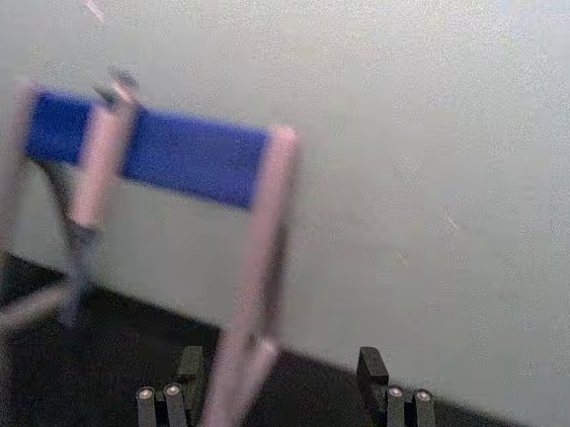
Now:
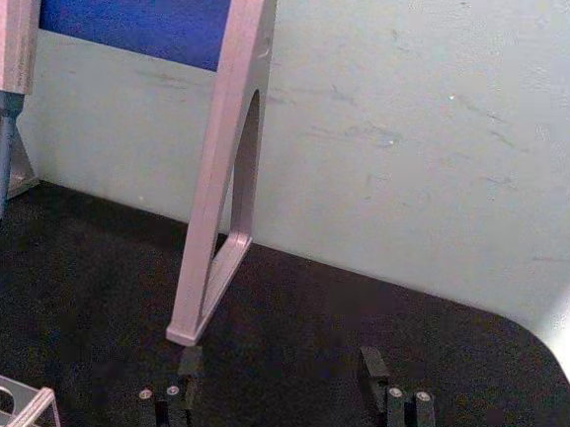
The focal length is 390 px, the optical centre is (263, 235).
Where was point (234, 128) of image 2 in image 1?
[265, 253]
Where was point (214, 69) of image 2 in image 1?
[250, 208]
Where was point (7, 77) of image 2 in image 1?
[94, 215]
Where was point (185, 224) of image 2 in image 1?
[218, 329]
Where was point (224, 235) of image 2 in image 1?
[255, 337]
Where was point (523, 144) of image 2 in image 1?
[521, 261]
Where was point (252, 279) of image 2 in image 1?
[280, 382]
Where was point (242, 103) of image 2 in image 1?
[271, 234]
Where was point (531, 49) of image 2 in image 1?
[513, 184]
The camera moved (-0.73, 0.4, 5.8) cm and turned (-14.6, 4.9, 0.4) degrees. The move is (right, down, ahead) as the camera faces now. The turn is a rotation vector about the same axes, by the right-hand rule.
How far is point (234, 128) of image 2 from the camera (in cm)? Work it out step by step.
Same point in image 1: (265, 253)
Lens distortion: small
Without the rotation = (265, 253) rotated by (14.6, -4.9, -0.4) degrees = (231, 152)
Disparity in y = 152 - 128 = 24 px
Pixels from centre = 152 - 235 = -83 px
Depth = (focal length * move down - pixels from centre * move ahead) / disparity = (390 * 0.4 - (-83) * 5.8) / 24 = (156 - (-481.4)) / 24 = 637.4 / 24 = 26.6 cm
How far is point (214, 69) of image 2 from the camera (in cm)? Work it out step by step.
Same point in image 1: (250, 208)
Lens distortion: small
Without the rotation = (250, 208) rotated by (14.6, -4.9, -0.4) degrees = (214, 104)
Disparity in y = 104 - 69 = 35 px
Pixels from centre = 104 - 235 = -131 px
Depth = (focal length * move down - pixels from centre * move ahead) / disparity = (390 * 0.4 - (-131) * 5.8) / 35 = (156 - (-759.8)) / 35 = 915.8 / 35 = 26.2 cm
